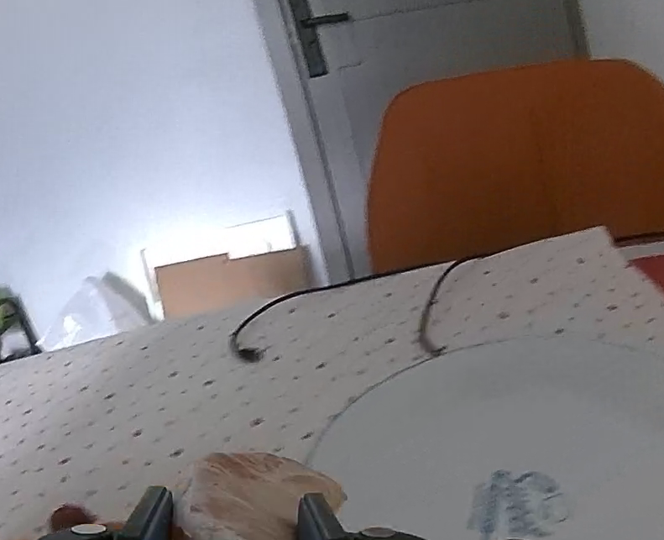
distance camera to the spot at pixel (192, 131) = 1.74 m
camera-to-white plate at (598, 436) distance = 0.30 m
camera-to-spot at pixel (319, 170) distance = 1.76 m
the spot at pixel (300, 76) observed depth = 1.68 m
the spot at pixel (194, 132) distance to camera = 1.75 m
Euclidean the white plate at (598, 436)–the spot at pixel (587, 106) = 0.57 m
depth of the spot at pixel (587, 106) = 0.74 m
